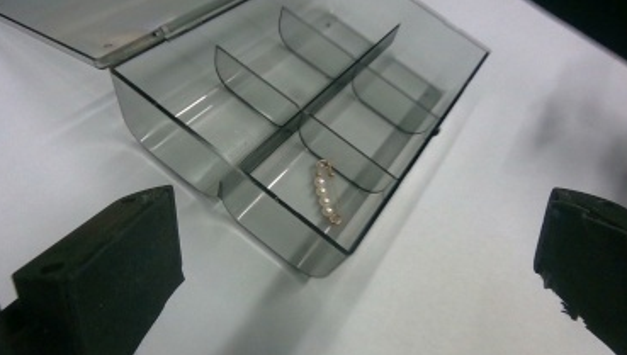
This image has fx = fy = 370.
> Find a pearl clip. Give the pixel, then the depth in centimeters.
<328, 192>, 19.9cm
